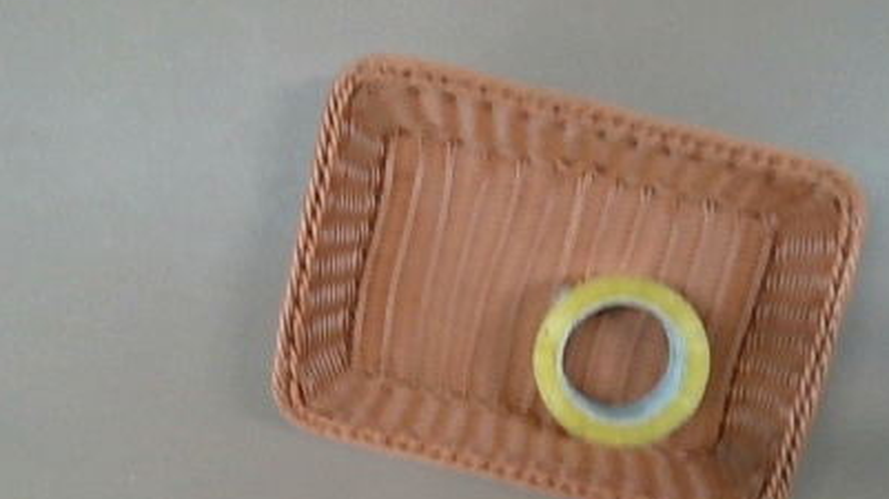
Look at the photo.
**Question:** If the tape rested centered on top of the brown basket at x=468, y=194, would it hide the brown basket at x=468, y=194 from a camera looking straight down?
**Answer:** no

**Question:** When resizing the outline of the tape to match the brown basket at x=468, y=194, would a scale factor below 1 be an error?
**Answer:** yes

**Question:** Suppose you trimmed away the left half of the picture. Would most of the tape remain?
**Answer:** yes

